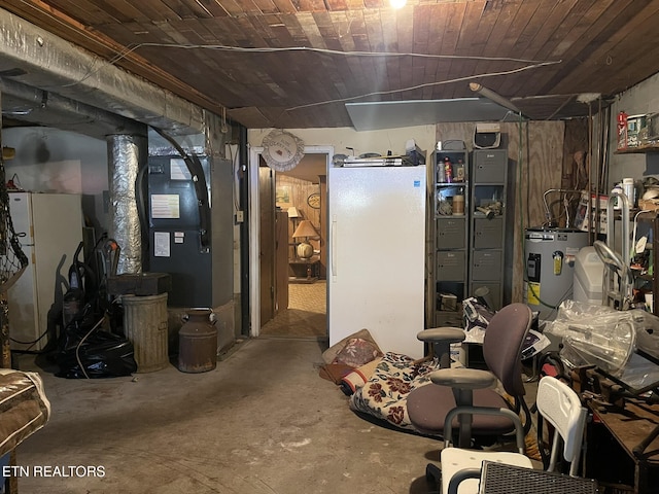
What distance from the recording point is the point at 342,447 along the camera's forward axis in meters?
2.75

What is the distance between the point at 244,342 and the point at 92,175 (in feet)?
8.19

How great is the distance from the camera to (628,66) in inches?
124

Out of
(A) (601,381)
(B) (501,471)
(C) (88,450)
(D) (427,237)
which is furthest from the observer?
(D) (427,237)

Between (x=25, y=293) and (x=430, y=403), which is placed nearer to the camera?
(x=430, y=403)

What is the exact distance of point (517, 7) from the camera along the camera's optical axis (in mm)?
2271

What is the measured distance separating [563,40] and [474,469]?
237 centimetres

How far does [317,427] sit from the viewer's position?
300cm

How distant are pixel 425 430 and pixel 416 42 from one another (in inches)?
82.3

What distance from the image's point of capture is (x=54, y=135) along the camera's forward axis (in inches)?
207

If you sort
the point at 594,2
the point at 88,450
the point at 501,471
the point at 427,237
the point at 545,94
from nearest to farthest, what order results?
the point at 501,471
the point at 594,2
the point at 88,450
the point at 545,94
the point at 427,237

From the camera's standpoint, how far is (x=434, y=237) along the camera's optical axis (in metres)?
4.39

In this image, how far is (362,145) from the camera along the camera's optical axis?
499cm

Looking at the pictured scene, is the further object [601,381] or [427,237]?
[427,237]

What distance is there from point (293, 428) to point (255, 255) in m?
2.48

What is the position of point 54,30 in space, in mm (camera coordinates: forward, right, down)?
(2521, -1458, -1147)

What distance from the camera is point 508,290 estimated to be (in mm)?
4730

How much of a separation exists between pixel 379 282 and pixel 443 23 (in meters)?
2.21

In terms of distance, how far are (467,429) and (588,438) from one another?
582 millimetres

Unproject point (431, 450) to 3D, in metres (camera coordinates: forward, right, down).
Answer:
(2.72, 0.59, 1.16)

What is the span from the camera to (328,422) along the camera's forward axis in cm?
307

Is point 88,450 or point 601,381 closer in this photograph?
point 601,381

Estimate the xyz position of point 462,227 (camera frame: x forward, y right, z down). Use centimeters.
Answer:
(434, 121, -17)
